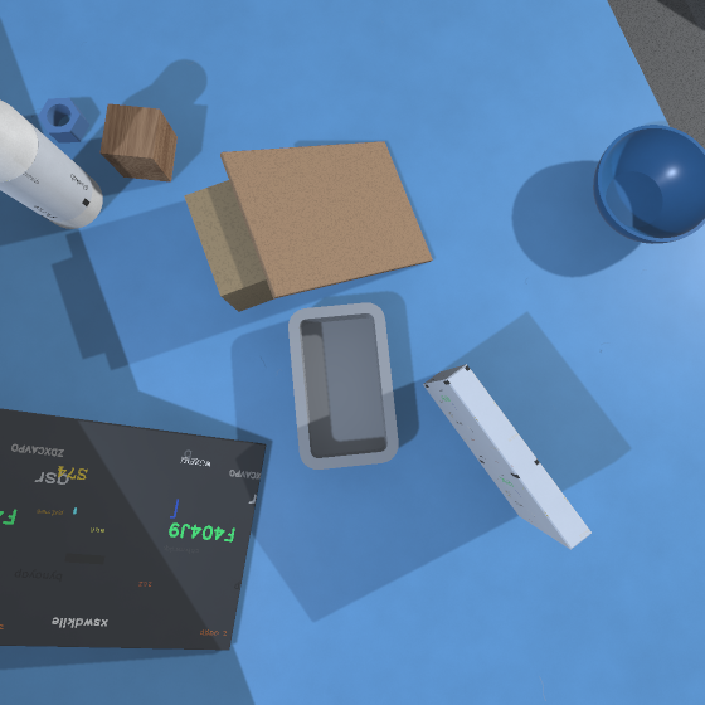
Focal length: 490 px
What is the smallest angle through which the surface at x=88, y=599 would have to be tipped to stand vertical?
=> ~75°
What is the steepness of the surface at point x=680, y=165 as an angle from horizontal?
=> ~55°
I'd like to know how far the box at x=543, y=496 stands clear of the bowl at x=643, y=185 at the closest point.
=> ~15.2 cm
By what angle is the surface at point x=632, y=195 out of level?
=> ~0°
